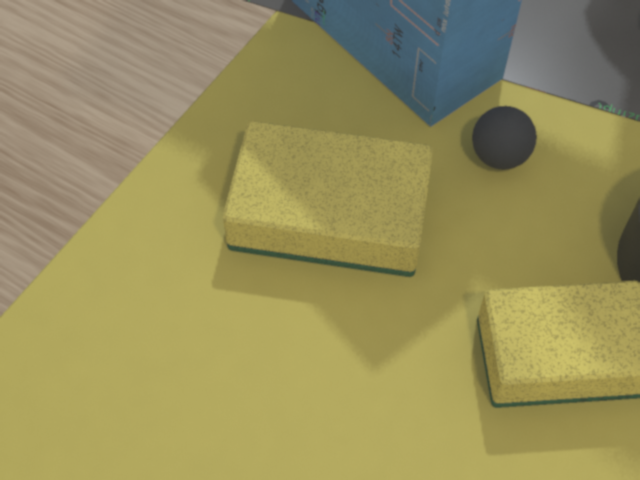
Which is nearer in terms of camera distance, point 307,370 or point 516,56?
point 307,370

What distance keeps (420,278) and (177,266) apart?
0.145 m

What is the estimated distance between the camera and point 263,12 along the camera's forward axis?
5.296 feet

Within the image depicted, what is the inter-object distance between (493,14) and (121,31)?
1.112 m

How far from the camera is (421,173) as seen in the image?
0.575 meters

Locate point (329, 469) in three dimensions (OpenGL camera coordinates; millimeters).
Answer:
(5, -122, -518)

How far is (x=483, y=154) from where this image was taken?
1.972 feet

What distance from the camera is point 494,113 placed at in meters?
0.597

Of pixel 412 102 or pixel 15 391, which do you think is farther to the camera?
pixel 412 102

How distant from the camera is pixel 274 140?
588 mm

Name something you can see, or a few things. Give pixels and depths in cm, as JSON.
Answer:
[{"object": "sponge", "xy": [561, 343], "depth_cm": 51.8}]

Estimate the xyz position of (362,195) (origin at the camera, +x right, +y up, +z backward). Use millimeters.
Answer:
(25, 26, -567)

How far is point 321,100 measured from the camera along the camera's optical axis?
25.62 inches

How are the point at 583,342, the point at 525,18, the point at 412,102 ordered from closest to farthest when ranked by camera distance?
the point at 583,342, the point at 412,102, the point at 525,18

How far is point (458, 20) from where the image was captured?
1.846 ft

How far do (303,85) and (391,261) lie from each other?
0.516 feet

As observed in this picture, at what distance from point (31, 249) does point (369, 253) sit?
0.918 meters

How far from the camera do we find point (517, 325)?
0.524m
